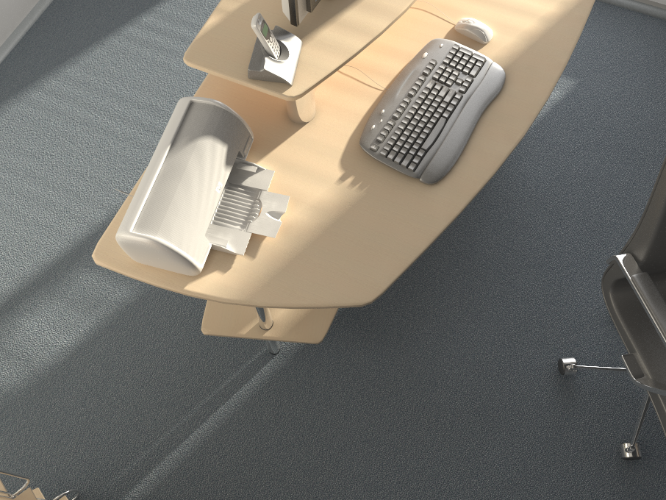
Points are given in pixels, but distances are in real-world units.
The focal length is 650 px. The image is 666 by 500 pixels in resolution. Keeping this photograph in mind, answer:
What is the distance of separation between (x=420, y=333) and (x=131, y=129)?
1.46 m

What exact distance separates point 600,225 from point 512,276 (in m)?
0.42

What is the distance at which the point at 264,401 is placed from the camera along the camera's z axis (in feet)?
7.31

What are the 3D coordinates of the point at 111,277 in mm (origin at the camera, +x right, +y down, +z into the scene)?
(-829, 103, 2435)

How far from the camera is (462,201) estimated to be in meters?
1.72

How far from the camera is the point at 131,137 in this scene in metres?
2.70

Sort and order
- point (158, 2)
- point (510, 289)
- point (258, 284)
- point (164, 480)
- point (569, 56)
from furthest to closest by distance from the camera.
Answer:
point (158, 2)
point (510, 289)
point (164, 480)
point (569, 56)
point (258, 284)

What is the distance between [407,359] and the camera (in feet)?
7.50

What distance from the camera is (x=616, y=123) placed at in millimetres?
2701

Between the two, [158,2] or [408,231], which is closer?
[408,231]

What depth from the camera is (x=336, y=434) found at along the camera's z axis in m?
2.18

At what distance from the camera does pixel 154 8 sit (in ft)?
9.88

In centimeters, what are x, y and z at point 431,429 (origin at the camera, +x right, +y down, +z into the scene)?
(33, 60, 218)

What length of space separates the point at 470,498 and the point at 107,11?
257 cm

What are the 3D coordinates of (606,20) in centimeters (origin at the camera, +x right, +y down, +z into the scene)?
(123, -103, 294)

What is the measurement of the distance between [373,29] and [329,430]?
1280 mm

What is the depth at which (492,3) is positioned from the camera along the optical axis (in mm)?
2015

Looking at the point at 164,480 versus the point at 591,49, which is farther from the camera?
the point at 591,49

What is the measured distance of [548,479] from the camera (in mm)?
2111

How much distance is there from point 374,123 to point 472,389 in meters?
1.00

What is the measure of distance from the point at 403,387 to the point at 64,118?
179cm

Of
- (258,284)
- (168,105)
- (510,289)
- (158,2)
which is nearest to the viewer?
(258,284)

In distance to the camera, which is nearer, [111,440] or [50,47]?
[111,440]
